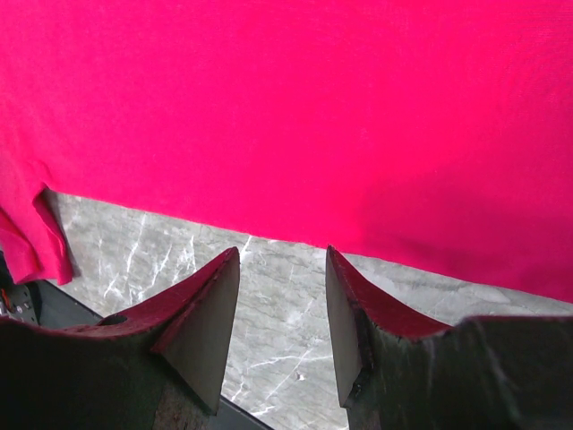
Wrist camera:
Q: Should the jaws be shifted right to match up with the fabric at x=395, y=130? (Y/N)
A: Y
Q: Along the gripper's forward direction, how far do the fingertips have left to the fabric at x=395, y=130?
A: 4.5 centimeters
